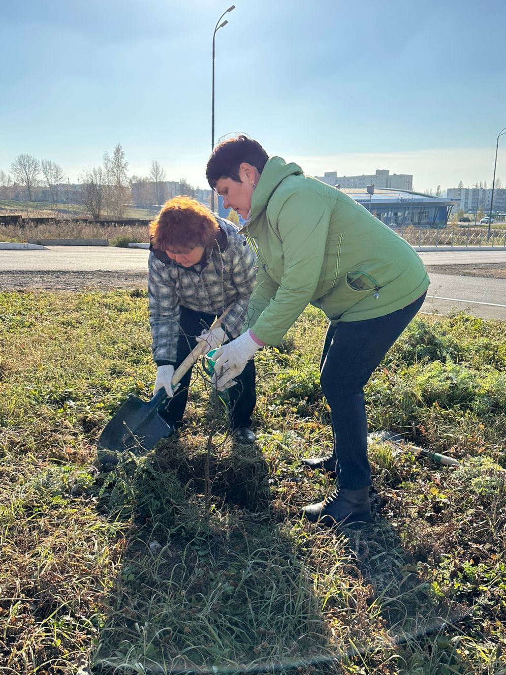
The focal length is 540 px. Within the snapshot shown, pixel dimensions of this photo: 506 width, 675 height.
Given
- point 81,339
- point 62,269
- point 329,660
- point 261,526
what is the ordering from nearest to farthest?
point 329,660
point 261,526
point 81,339
point 62,269

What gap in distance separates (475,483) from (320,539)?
84cm

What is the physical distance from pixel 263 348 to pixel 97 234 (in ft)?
62.5

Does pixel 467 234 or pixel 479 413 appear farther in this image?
pixel 467 234

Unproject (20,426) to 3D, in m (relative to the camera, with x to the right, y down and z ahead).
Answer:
(-1.38, 0.53, 3.18)

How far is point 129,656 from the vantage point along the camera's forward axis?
165 cm

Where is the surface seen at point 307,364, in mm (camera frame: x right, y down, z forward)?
(453, 228, 4485)

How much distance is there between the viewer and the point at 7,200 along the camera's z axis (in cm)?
7099

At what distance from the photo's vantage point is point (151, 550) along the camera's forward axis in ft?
7.26

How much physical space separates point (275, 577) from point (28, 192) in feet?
258

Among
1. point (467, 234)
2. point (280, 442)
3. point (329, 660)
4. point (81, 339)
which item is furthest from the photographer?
point (467, 234)

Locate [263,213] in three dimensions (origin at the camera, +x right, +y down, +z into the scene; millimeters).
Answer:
(44, -517, 2252)

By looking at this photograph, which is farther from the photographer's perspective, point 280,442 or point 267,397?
point 267,397

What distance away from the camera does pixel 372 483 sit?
267cm

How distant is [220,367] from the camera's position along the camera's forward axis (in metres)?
2.45

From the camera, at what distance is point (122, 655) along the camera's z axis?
1.66 m

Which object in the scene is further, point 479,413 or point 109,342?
point 109,342

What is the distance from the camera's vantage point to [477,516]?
2447 mm

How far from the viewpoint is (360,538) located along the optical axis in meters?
2.35

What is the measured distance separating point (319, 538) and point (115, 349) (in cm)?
304

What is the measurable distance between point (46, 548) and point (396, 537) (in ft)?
4.85

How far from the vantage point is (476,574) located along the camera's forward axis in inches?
83.0

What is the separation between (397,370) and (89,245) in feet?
59.4
